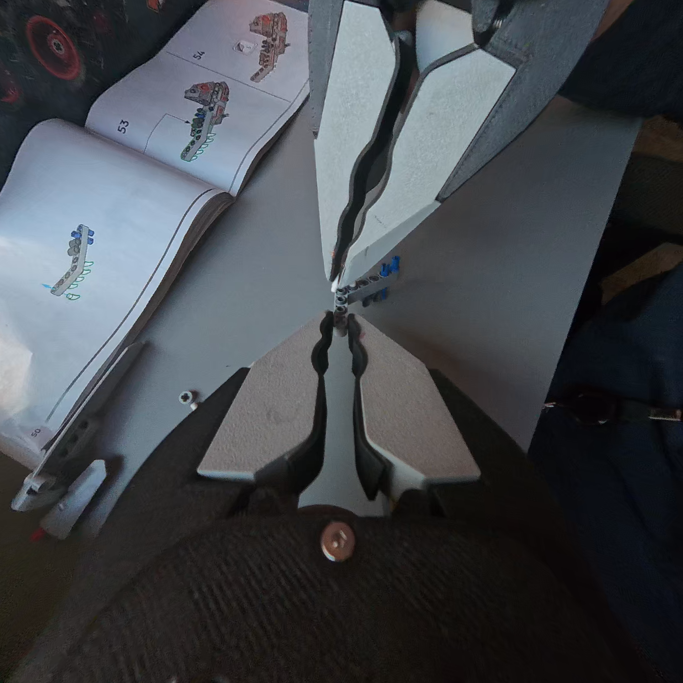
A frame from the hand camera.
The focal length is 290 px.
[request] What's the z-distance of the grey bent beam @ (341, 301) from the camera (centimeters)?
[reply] roughly 15 centimeters
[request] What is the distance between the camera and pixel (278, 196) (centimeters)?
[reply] roughly 20 centimeters
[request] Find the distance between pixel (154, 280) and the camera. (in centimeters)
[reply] roughly 17 centimeters
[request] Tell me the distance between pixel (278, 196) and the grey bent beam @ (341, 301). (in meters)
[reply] roughly 0.11 meters
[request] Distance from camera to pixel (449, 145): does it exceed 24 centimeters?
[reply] nope
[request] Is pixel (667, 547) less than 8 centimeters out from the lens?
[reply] nope
